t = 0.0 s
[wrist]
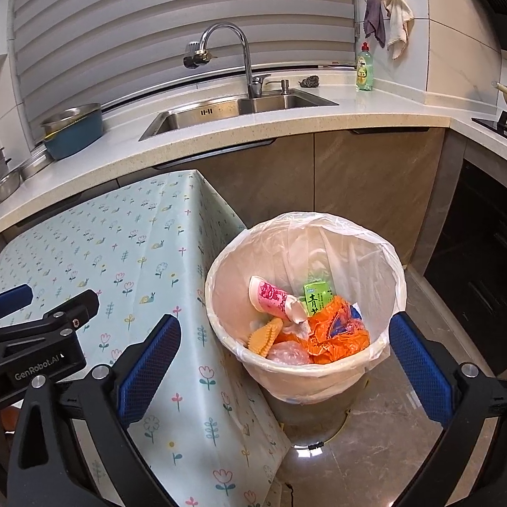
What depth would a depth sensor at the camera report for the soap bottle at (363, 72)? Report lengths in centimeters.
about 85.7 centimeters
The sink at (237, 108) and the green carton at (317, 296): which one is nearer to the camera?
the green carton
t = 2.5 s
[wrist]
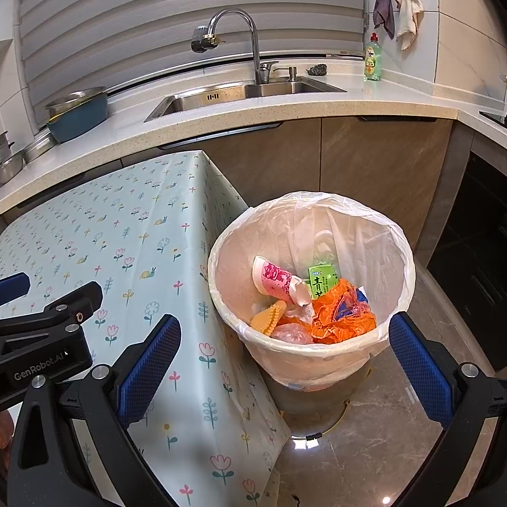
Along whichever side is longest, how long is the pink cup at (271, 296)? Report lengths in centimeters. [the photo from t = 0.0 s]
about 10.6 centimeters
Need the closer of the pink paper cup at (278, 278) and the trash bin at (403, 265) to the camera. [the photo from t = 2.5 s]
the trash bin
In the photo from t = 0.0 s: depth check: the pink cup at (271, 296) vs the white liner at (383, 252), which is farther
the pink cup
